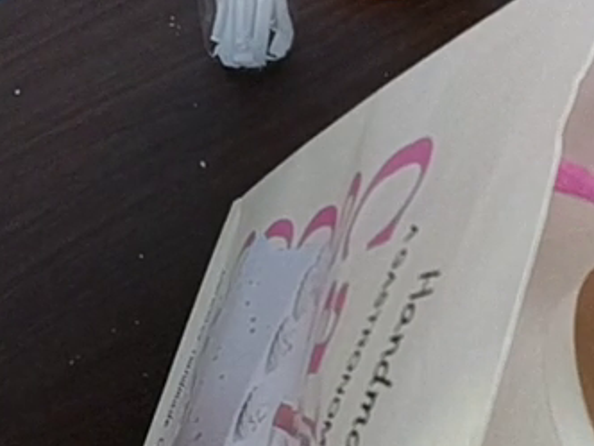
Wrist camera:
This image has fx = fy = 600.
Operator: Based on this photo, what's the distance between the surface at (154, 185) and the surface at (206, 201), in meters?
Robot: About 0.040m.
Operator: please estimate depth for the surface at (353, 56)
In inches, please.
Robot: About 18.4in.
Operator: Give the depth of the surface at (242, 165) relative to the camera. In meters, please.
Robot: About 0.419m.
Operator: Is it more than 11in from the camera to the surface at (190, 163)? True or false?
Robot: True.
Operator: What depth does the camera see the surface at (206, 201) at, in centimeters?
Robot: About 40.6cm.
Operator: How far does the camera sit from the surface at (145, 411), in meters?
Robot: About 0.342m.
